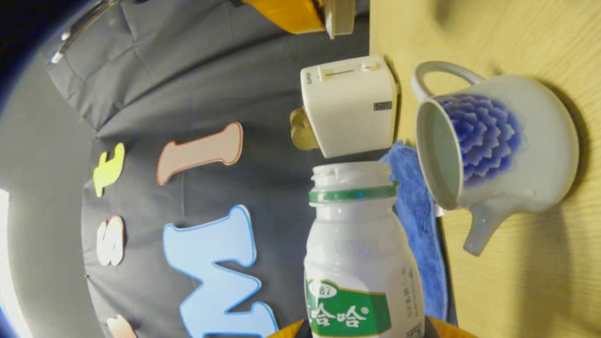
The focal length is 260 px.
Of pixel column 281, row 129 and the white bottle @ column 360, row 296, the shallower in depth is the white bottle @ column 360, row 296.
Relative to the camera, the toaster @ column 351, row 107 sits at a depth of 452 millimetres.
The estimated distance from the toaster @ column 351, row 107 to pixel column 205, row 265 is 574 millimetres.
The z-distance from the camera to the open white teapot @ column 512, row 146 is 78 millimetres.
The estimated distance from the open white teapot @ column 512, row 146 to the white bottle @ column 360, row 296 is 93 millimetres.
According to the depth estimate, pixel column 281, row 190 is 645 millimetres from the camera.
